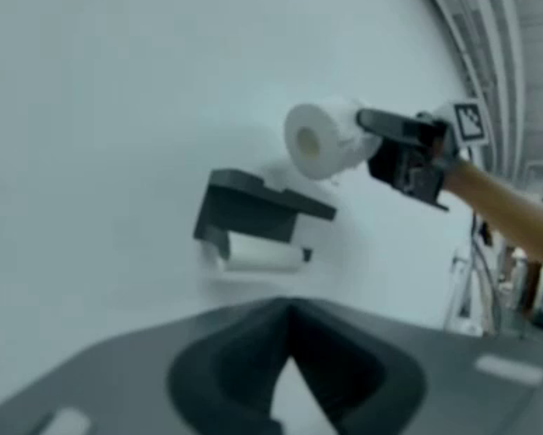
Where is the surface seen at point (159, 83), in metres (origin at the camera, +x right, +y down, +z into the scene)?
(-0.148, -0.168, 0.226)

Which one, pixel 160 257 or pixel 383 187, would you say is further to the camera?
pixel 383 187

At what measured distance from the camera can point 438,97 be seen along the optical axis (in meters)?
0.771

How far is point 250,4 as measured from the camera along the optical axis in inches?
10.16

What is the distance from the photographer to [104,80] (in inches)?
7.49

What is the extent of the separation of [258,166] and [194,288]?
0.205 meters

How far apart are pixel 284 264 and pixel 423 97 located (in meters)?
0.904

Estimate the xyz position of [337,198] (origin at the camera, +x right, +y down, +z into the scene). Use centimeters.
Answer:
(14.0, -3.9, 43.5)

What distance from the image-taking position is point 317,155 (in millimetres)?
248

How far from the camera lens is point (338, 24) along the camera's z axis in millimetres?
365

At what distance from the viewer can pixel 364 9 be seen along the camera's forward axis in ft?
1.331

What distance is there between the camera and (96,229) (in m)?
0.217

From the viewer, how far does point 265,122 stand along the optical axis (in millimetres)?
316

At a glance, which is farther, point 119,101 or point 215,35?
point 215,35

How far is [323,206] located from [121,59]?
1.080 ft

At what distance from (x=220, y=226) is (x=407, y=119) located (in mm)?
284

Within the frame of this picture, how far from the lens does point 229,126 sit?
0.287m

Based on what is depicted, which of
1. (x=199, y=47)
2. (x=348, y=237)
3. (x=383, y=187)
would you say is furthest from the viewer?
(x=383, y=187)

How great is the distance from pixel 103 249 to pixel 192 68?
262 millimetres

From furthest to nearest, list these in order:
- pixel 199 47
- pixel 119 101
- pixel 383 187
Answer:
pixel 383 187
pixel 199 47
pixel 119 101

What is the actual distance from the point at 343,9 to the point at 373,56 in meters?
0.158

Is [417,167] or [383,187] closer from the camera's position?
[417,167]

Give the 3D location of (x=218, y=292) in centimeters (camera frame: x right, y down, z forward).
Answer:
(-8.1, 11.5, 31.5)
